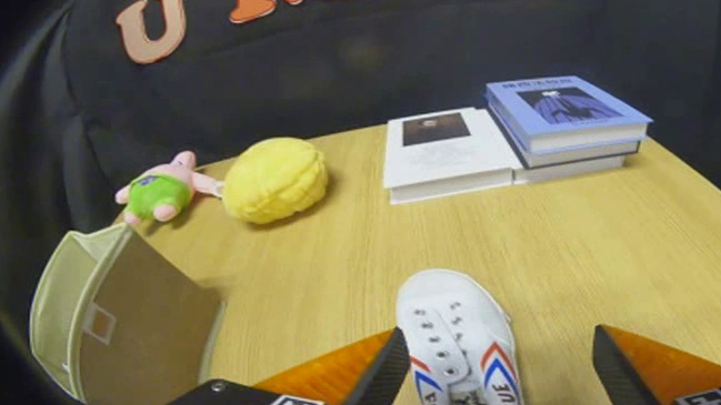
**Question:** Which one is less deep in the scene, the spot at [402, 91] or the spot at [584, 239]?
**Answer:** The spot at [584, 239]

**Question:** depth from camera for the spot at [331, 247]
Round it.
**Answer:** 0.43 m

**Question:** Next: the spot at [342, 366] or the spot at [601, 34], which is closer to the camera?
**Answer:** The spot at [342, 366]

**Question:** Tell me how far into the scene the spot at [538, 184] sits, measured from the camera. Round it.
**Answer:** 0.42 m

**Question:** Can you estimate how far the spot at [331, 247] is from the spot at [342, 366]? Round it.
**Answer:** 0.32 m

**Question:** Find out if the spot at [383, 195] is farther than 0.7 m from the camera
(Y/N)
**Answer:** N

